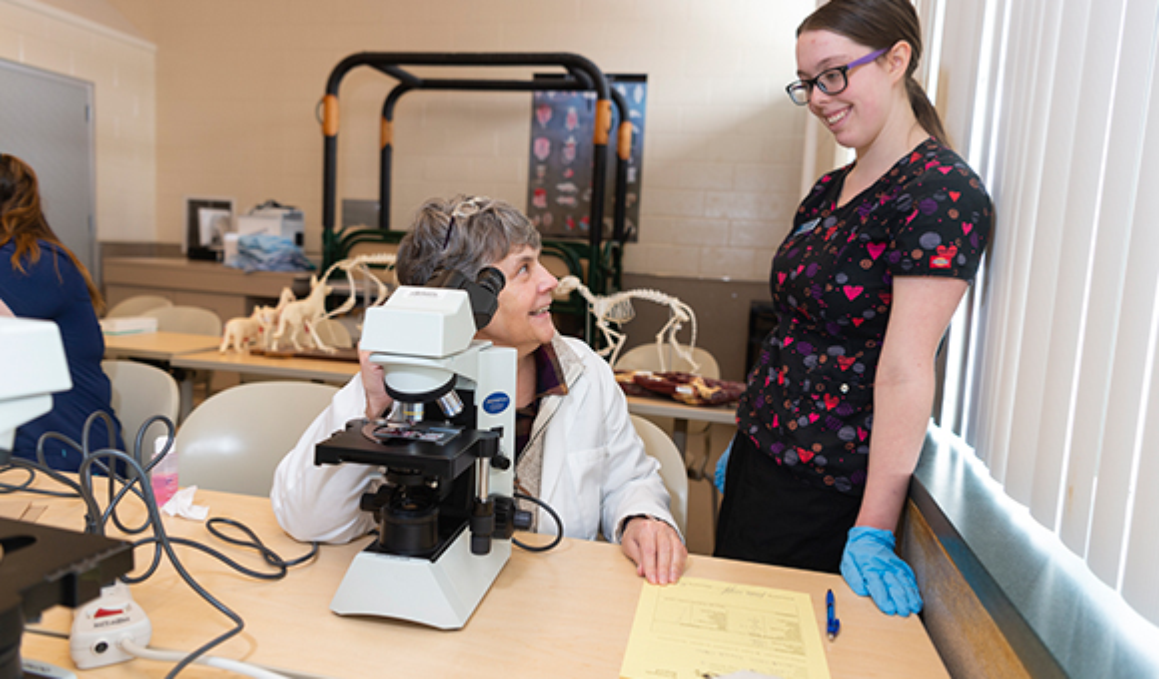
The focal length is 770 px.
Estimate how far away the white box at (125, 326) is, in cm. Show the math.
Opposite edges: (101, 327), (157, 323)
Actual size across the line of sight ≈ 24.9 cm
Size in the image = √((157 - 101)² + (327 - 323)²) = 56 px
Distance from the camera = focal length · actual size / size in the image = 770 · 24.9 / 56 = 342.4 cm
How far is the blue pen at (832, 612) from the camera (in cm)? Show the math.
Opposite edges: (830, 589), (832, 641)
Actual size across the line of sight ≈ 6.6 cm
Size in the image = √((832 - 830)² + (641 - 589)²) = 52 px
Distance from the camera = focal length · actual size / size in the image = 770 · 6.6 / 52 = 97.7 cm
